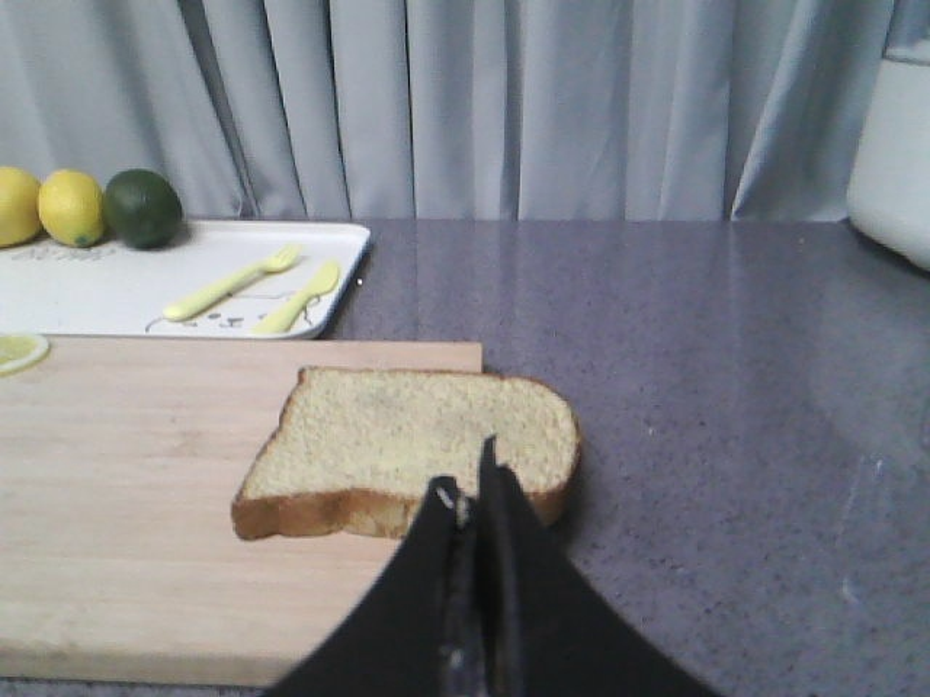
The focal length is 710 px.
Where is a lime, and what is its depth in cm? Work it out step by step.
Pixel: (143, 211)
Endpoints: (116, 234), (168, 183)
Span in pixels = sqrt((168 - 116)^2 + (234 - 183)^2) = 73 px
True span: about 6.5 cm
Depth = focal length * true span / span in pixels = 710 * 6.5 / 73 = 63.2 cm
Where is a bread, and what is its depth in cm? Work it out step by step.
Pixel: (353, 453)
Endpoints: (258, 453), (578, 450)
Span in pixels = sqrt((578 - 258)^2 + (453 - 450)^2) = 320 px
True span: about 14.0 cm
Depth = focal length * true span / span in pixels = 710 * 14.0 / 320 = 31.1 cm
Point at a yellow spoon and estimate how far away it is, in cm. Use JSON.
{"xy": [276, 323], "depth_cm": 50.6}
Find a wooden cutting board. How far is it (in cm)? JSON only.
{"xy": [131, 436], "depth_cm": 35.8}
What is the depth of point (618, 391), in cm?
43.3
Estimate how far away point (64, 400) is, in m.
0.390
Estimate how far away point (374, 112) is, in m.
0.743
